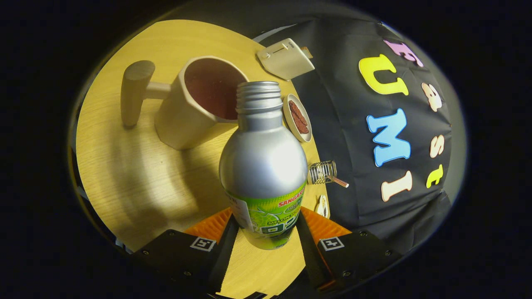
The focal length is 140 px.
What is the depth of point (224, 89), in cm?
14.5
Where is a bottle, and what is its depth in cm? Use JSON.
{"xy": [262, 166], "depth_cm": 7.4}
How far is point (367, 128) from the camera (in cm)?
58.5
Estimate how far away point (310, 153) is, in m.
0.530
